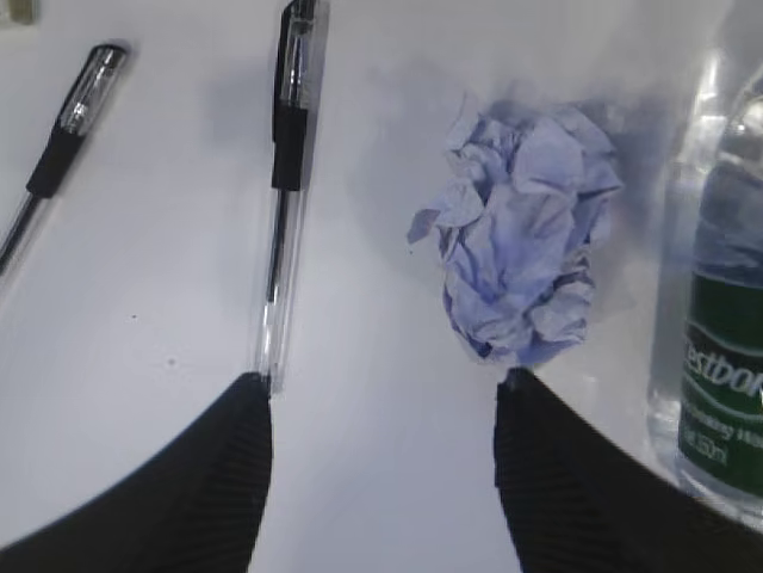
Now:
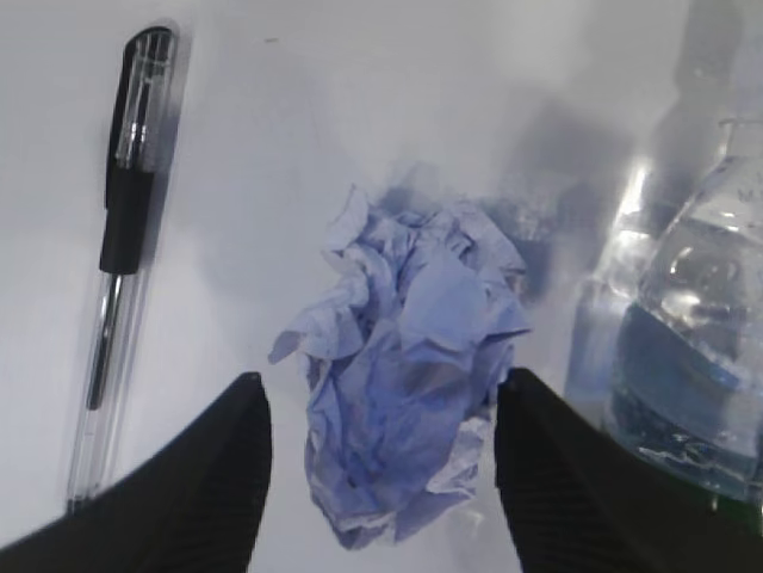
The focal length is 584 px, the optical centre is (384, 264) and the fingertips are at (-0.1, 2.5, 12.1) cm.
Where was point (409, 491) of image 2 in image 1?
[529, 309]
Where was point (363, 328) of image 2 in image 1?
[482, 198]
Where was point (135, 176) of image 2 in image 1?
[294, 112]
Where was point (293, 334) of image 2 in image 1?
[426, 213]
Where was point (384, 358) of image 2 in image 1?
[502, 210]
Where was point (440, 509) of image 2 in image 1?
[556, 350]
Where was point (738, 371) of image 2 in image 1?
out of view
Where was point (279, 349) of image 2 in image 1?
[416, 228]
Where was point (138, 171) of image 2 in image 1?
[297, 108]
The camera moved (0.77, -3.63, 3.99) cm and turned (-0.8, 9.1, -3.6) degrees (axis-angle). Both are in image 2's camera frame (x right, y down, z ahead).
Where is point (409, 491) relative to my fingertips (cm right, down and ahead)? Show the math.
In image 1: (529, 309)
Lens distortion: small
Corrected for the turn = (529, 309) rotated by (0.8, -9.1, 3.6) degrees = (431, 306)
Parallax in y = 306 - 491 = -185 px
Pixels from centre = 306 - 264 = 42 px
Depth = (focal length * move down - pixels from centre * move ahead) / parallax = (584 * (-3.63) - 42 * 3.99) / (-185) = (-2119.92 - 167.58) / (-185) = -2287.5 / (-185) = 12.4 cm
Right of the camera = (x - centre x) * depth / focal length = (409 - 384) * 12.4 / 584 = 0.5 cm
Down from the camera = (y - centre y) * depth / focal length = (491 - 264) * 12.4 / 584 = 4.8 cm
Offset = (right, down, depth) - fingertips = (0.5, 4.8, 12.4) - (-0.1, 2.5, 12.1) = (0.6, 2.3, 0.3) cm
Between the fingers? no
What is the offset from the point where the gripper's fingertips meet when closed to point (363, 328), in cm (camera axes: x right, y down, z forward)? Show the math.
In image 1: (482, 198)
Lens distortion: small
Corrected for the turn = (482, 198) rotated by (0.8, -9.1, 3.6) degrees = (393, 194)
Parallax in y = 194 - 328 = -134 px
Pixels from centre = 194 - 264 = -70 px
Depth = (focal length * move down - pixels from centre * move ahead) / parallax = (584 * (-3.63) - (-70) * 3.99) / (-134) = (-2119.92 - (-279.3)) / (-134) = -1840.62 / (-134) = 13.7 cm
Right of the camera = (x - centre x) * depth / focal length = (363 - 384) * 13.7 / 584 = -0.5 cm
Down from the camera = (y - centre y) * depth / focal length = (328 - 264) * 13.7 / 584 = 1.5 cm
Offset = (right, down, depth) - fingertips = (-0.5, 1.5, 13.7) - (-0.1, 2.5, 12.1) = (-0.4, -1.0, 1.6) cm
Between the fingers? no
